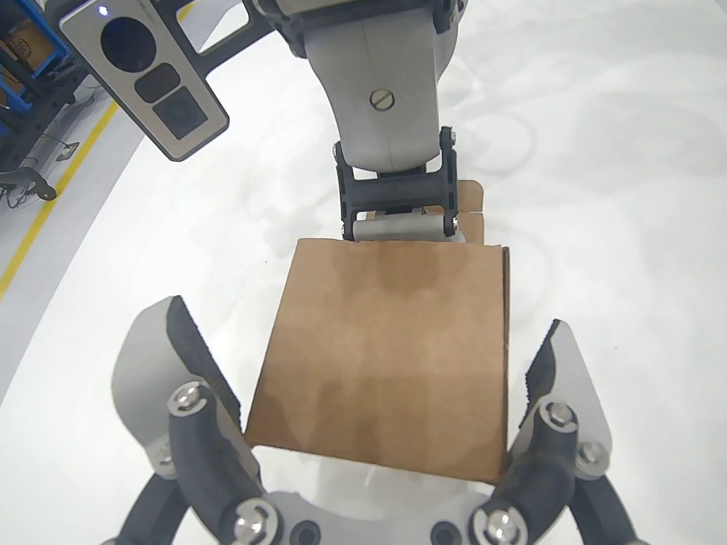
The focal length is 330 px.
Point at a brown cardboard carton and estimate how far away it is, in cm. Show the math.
Location: (387, 385)
Edge pixels: (273, 326), (507, 365)
Apparent size = √((507 − 273)² + (365 − 326)²) = 237 px
True size ≈ 7.8 cm
Distance from the camera = focal length × true size ÷ apparent size = 330 × 7.8 ÷ 237 = 10.9 cm
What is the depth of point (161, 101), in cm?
13.1
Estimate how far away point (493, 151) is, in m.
0.245
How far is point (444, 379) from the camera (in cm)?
10.0
